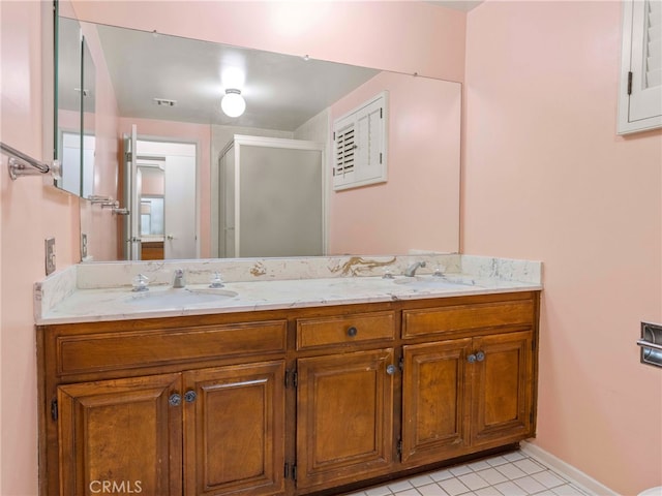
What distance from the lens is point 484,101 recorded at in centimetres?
225

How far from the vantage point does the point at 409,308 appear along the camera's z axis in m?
1.68

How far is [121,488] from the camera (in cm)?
130

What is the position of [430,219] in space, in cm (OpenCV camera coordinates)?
(58, -17, 239)

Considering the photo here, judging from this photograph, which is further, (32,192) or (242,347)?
(242,347)

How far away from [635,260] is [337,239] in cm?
129

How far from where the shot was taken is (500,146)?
7.04 ft

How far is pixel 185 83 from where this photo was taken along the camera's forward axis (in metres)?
1.90

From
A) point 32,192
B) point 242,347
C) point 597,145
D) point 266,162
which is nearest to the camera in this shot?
point 32,192

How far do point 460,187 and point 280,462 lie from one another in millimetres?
1741

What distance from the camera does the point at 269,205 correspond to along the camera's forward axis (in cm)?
207

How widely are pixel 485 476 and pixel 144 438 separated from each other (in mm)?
1425

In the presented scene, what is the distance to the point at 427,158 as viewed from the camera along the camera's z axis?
7.83 feet

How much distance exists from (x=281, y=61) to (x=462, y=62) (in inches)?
42.9

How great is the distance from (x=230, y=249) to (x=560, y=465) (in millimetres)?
1800

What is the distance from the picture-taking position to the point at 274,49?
1998 mm

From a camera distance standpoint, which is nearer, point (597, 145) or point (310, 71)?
point (597, 145)

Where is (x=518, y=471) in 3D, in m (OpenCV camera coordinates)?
(0.84, 1.01, 1.84)

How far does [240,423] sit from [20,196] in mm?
960

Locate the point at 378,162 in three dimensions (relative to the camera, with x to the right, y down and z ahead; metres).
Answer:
(0.26, -0.48, 2.30)

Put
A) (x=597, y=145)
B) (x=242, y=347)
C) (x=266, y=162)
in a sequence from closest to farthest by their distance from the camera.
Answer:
(x=242, y=347) < (x=597, y=145) < (x=266, y=162)

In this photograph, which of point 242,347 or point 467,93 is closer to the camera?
point 242,347

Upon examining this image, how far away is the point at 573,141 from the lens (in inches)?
69.6
